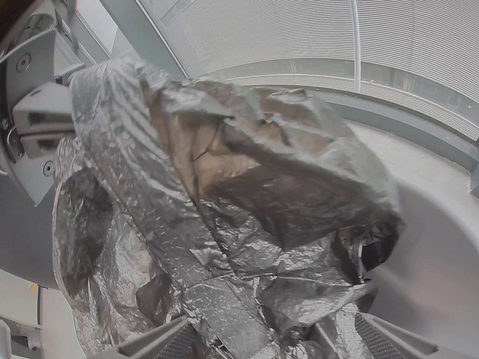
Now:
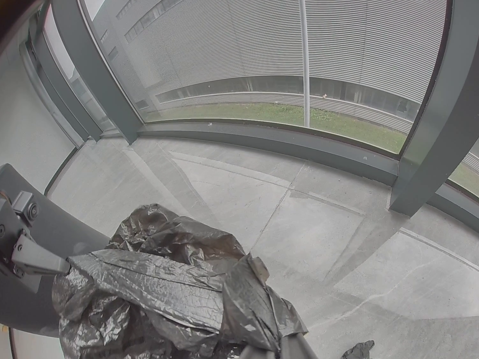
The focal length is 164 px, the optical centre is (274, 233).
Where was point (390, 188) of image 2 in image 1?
[469, 173]
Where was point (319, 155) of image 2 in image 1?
[402, 129]
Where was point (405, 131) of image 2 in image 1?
out of view
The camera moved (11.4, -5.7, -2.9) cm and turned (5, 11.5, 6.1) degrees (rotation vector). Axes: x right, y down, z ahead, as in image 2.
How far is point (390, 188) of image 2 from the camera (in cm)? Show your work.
In image 1: (469, 173)
Lens distortion: too large to triangulate
Depth by eye: about 39.0 cm
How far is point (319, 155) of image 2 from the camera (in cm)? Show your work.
In image 1: (402, 129)
Lens distortion: too large to triangulate
Depth by eye: about 43.8 cm
